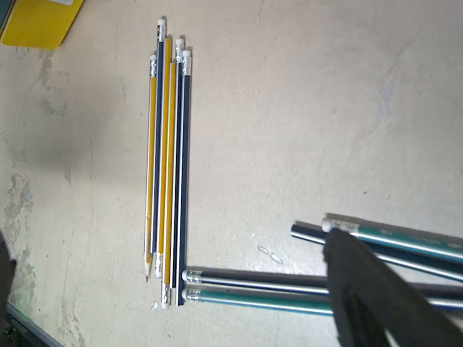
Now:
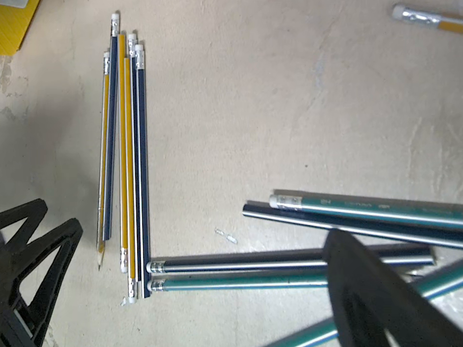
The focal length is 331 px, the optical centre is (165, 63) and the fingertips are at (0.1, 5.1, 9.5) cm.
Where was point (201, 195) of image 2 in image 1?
[245, 209]
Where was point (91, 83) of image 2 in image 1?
[133, 85]
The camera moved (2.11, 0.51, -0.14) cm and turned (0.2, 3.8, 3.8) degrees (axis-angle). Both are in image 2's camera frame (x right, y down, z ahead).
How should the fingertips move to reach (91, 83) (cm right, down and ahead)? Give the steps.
In image 1: (133, 85)
Lens distortion: small
Corrected for the turn = (133, 85) rotated by (-0.2, -3.8, -3.8) degrees = (112, 89)
Disparity in x = 112 − 91 = 21 px
Pixels from centre = 112 − 165 = -53 px
Depth = (focal length × move right − pixels from centre × move ahead) ÷ disparity = (331 × 2.11 − (-53) × (-0.14)) ÷ 21 = (698.41 − 7.42) ÷ 21 = 690.99 ÷ 21 = 32.9 cm
Right of the camera ≈ -7.4 cm
Down from the camera ≈ 1.8 cm
Offset = (right, down, depth) − fingertips = (-7.4, 1.8, 32.9) − (0.1, 5.1, 9.5) = (-7.5, -3.3, 23.4) cm
Between the fingers? no
